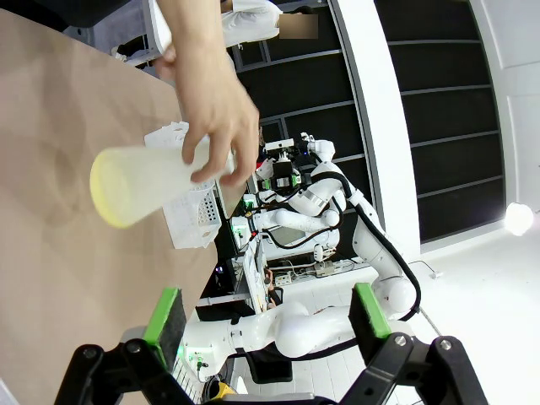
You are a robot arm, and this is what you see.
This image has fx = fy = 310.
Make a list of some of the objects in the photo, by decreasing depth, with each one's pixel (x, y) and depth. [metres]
- black chair: [262, 369], 2.491 m
- white chair: [158, 33], 0.819 m
- white plastic basket: [193, 220], 0.651 m

